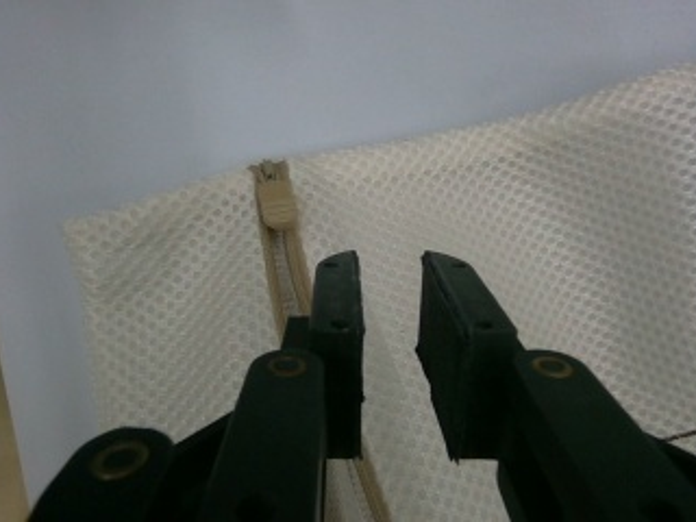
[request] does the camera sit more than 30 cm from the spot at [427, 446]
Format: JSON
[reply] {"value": false}
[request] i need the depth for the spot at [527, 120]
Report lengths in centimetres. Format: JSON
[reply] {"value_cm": 16.5}
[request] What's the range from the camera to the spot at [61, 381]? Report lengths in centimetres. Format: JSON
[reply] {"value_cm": 14.9}
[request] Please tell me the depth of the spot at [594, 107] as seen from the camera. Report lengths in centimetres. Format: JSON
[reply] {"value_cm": 15.7}
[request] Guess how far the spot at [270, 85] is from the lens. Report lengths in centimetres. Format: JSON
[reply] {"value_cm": 16.7}
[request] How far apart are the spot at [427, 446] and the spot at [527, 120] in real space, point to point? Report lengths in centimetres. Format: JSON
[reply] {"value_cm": 11.5}
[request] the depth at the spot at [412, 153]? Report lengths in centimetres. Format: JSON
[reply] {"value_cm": 16.8}
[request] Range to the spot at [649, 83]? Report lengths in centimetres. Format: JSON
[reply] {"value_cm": 15.4}
